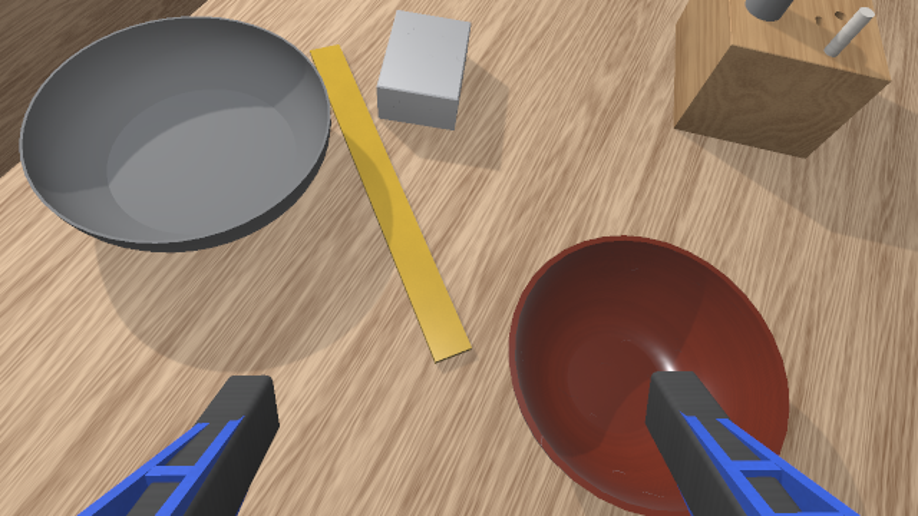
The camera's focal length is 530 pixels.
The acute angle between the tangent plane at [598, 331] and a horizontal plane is 7 deg.
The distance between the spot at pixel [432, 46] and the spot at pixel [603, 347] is 8.5 inches.
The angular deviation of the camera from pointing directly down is 27 deg.
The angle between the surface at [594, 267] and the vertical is 25 deg.
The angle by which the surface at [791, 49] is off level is 1 deg.
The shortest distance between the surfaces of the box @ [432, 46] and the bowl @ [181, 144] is 1.3 inches.
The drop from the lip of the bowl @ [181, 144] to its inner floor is 1.4 inches.
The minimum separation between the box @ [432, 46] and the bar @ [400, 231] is 0.2 inches.
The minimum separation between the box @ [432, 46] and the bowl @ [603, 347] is 4.8 inches.
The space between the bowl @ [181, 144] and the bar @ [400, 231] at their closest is 0.8 inches.
